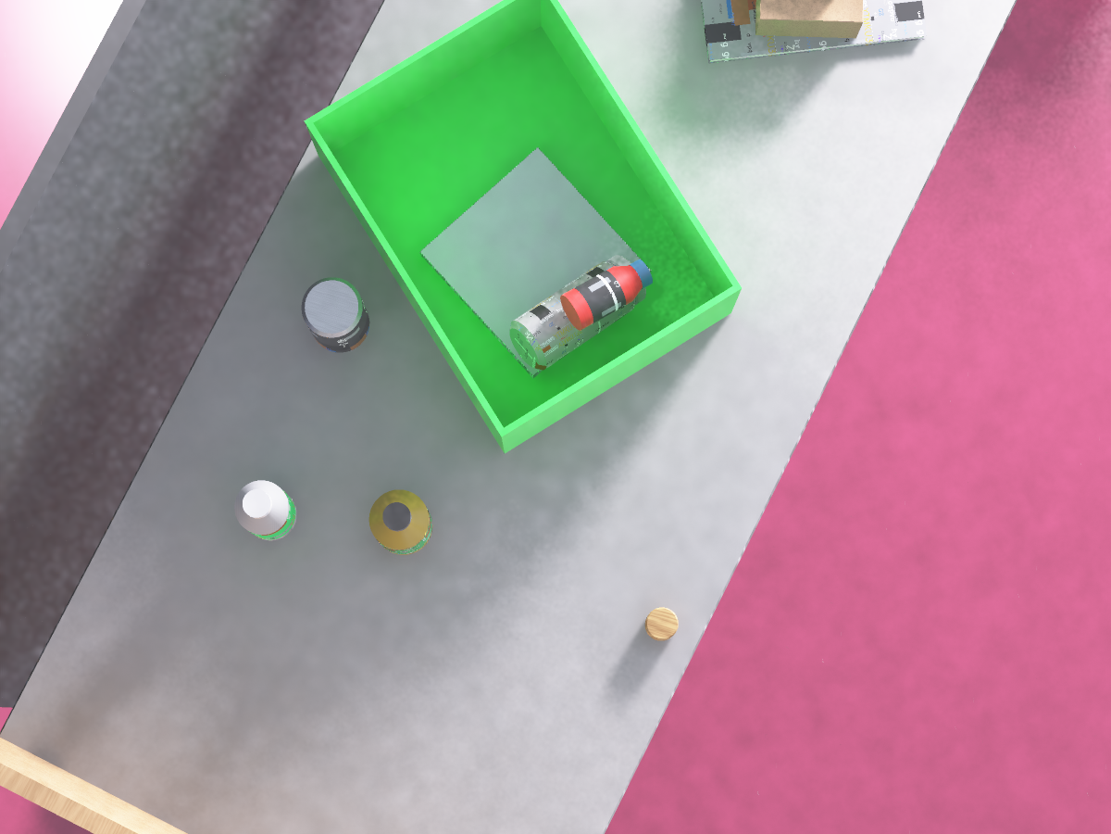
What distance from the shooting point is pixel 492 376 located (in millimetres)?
2985

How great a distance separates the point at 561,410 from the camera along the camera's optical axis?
9.528 feet

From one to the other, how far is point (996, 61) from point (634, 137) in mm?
1258

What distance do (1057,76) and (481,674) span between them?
1.530 meters

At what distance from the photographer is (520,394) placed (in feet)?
9.787

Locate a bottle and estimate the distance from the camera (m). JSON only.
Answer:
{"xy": [265, 510], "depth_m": 2.824}

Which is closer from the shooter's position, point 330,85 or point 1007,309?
point 330,85

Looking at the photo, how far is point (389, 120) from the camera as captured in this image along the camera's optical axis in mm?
3020

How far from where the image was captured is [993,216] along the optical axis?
12.924ft

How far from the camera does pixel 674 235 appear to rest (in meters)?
3.004

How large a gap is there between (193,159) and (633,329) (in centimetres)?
55.4

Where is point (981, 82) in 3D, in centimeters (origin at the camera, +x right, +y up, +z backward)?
(63.4, 49.6, -396.3)

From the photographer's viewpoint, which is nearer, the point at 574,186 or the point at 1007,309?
the point at 574,186

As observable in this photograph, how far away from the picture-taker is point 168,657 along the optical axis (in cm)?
295.1

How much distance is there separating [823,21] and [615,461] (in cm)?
53.9

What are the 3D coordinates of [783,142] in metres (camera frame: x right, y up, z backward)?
(0.259, 0.311, -3.020)

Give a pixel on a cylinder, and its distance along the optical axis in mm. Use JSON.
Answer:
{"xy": [661, 624], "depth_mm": 2922}

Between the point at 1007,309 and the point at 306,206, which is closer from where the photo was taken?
the point at 306,206

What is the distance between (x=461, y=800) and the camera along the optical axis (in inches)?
115.47
